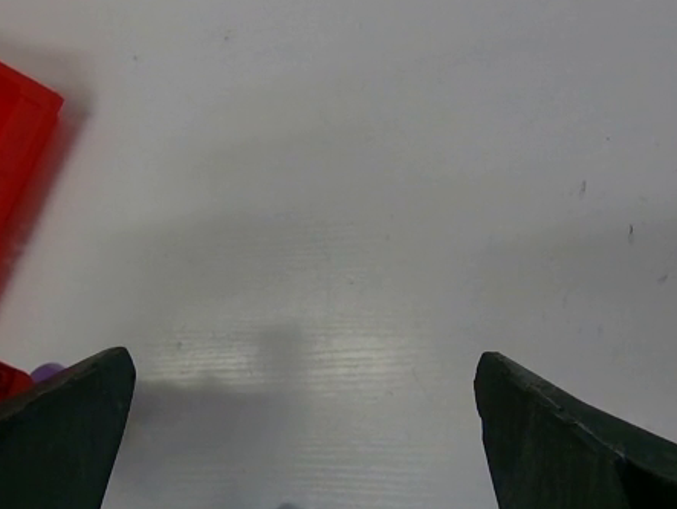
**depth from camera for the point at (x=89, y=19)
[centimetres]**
approximately 51.3 cm

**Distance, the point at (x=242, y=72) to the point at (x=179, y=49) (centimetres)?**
approximately 6.4 cm

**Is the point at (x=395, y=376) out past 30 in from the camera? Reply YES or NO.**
NO

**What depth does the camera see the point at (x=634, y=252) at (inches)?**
approximately 13.0 in

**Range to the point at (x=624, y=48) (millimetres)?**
approximately 364 mm

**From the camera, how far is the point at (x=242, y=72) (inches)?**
approximately 17.6 in

